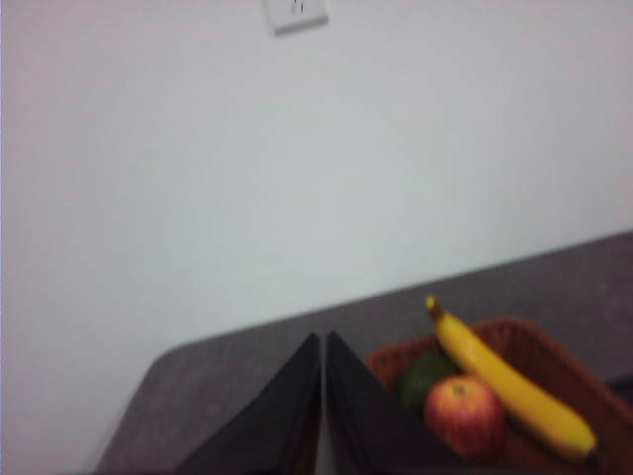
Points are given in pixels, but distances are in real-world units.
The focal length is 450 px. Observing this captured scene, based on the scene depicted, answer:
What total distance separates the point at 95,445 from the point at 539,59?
39.92 inches

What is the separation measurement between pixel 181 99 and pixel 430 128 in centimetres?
39.2

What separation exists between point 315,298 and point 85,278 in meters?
0.378

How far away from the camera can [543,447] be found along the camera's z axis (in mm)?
396

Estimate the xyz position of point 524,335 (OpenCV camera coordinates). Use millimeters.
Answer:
(217, 106, 489)

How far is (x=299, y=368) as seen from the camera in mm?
100

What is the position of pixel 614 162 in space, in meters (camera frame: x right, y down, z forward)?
(0.507, -0.131, 0.788)

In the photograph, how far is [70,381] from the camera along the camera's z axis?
0.781m

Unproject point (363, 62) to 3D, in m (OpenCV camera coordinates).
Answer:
(0.061, -0.269, 0.693)

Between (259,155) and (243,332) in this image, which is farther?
(243,332)

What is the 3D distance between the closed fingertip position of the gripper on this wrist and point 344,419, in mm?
35

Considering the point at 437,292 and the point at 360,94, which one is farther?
the point at 437,292

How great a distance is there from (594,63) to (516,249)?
0.329 meters

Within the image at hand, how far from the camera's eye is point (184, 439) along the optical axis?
547 mm

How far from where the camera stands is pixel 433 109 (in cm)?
72.4

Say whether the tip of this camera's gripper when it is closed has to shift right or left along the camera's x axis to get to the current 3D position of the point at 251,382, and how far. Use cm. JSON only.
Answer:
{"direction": "left", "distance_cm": 10.2}

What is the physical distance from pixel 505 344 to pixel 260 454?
493 millimetres

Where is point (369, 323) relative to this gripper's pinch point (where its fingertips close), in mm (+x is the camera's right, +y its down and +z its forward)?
(71, 105, 586)

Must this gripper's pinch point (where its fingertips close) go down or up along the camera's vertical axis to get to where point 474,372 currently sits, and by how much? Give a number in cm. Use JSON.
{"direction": "down", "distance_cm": 10.4}

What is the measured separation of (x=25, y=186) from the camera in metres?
0.684

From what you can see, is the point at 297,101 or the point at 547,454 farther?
the point at 297,101

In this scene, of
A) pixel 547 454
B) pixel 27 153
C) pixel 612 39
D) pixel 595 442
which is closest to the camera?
pixel 595 442

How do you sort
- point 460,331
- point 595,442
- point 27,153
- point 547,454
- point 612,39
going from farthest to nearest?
point 612,39, point 27,153, point 460,331, point 547,454, point 595,442

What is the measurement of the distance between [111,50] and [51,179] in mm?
213

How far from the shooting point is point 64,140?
673 millimetres

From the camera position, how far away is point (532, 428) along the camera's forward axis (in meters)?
0.390

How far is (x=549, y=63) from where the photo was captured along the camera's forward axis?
28.62 inches
